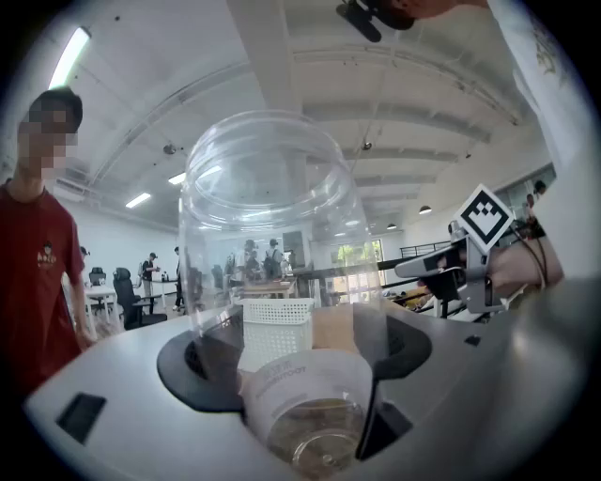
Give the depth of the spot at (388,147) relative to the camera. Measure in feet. Around 10.4 ft.
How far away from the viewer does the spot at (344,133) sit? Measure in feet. About 8.9 ft from the camera.
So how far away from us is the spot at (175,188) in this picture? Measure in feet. The depth is 10.9 ft.
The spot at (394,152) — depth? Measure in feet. 10.9 ft, roughly.
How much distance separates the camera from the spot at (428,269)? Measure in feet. Roughly 0.5 ft from the viewpoint.
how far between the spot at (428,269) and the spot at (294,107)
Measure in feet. Approximately 9.6 ft.
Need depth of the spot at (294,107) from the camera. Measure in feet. Looks like 6.3 ft.
